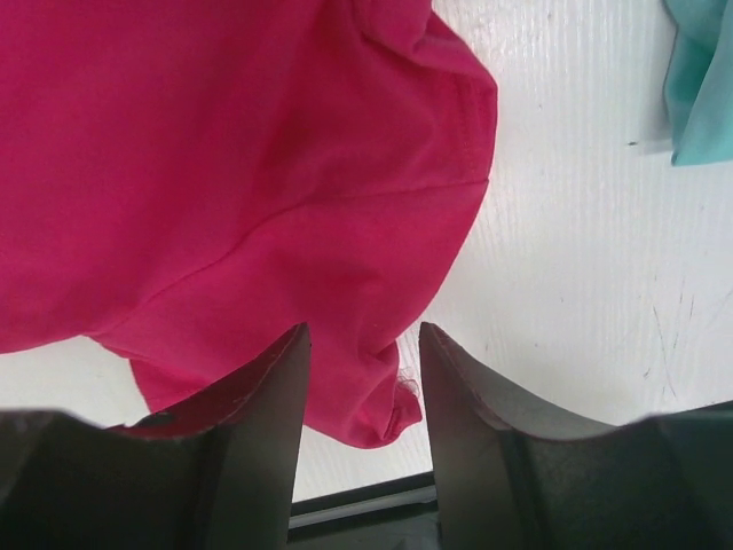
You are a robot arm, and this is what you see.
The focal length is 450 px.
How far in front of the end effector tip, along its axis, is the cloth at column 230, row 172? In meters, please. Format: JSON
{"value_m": 0.064}

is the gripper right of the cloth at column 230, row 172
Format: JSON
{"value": true}

